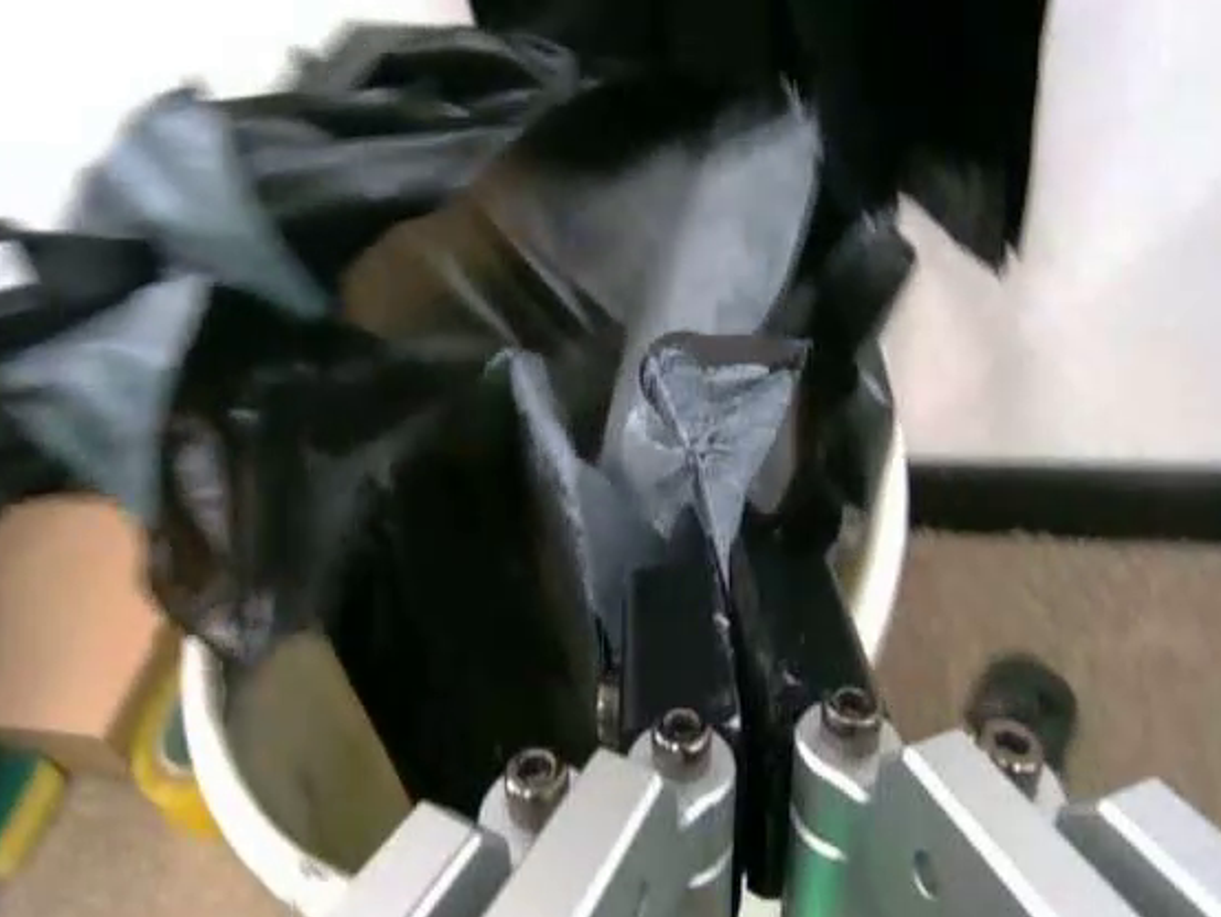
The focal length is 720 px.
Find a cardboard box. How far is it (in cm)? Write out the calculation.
Location: (51, 618)
Endpoints: (55, 499), (55, 761)
Span in pixels = 761 − 499 = 262 px
Physical span ≈ 23.3 cm
Depth = focal length × physical span ÷ span in pixels = 720 × 23.3 ÷ 262 = 64.0 cm
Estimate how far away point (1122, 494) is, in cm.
49.7
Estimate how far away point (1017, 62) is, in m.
0.302
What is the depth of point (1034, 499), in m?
0.517
